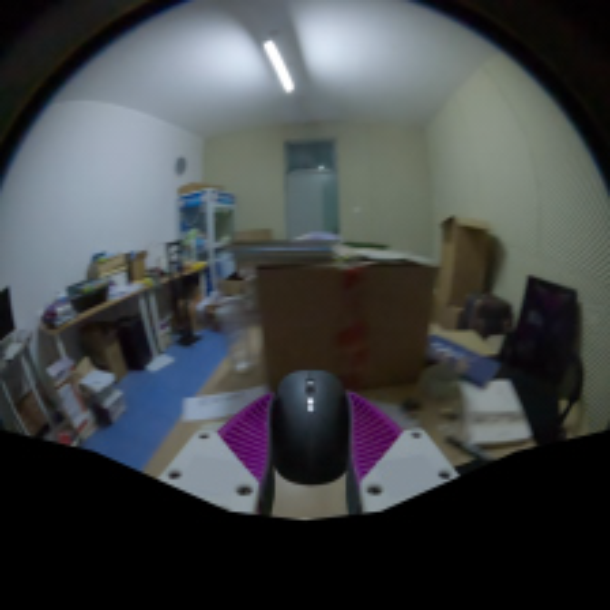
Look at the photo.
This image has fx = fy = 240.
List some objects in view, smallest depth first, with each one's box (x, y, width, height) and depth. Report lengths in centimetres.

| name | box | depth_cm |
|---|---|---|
| white paper sheet | [182, 387, 88, 35] | 49.5 |
| large cardboard box | [256, 261, 180, 128] | 50.1 |
| wooden desk | [144, 330, 390, 147] | 61.0 |
| large cardboard box | [436, 215, 54, 95] | 168.6 |
| black computer tower | [117, 316, 35, 54] | 170.8 |
| wooden desk | [38, 267, 166, 90] | 197.6 |
| metal storage shelf | [180, 188, 54, 101] | 295.2 |

